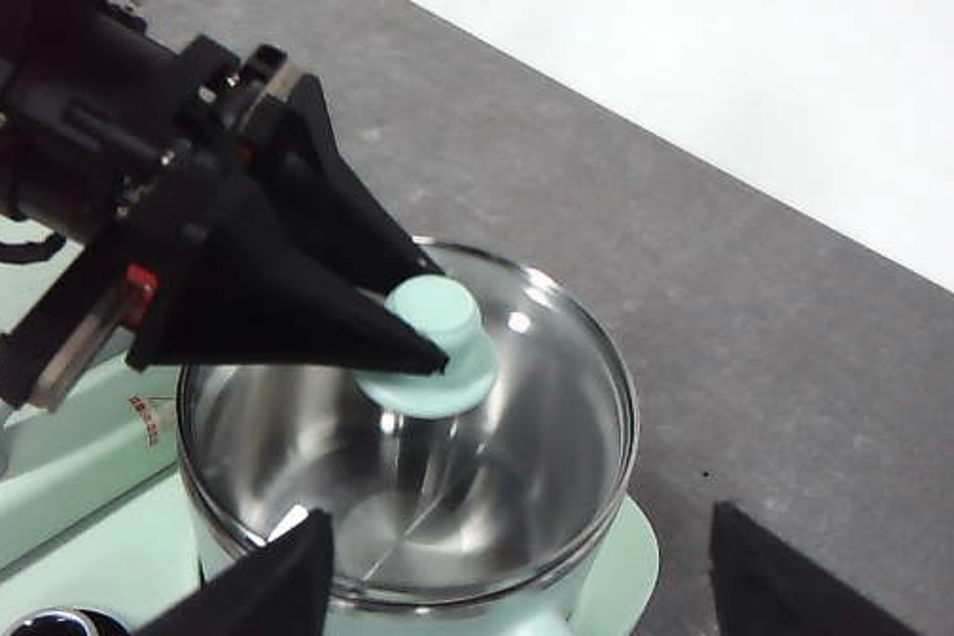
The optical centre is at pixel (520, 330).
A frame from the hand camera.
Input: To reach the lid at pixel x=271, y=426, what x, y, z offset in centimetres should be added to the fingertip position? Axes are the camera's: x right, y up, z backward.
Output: (-9.7, -0.8, -20.6)
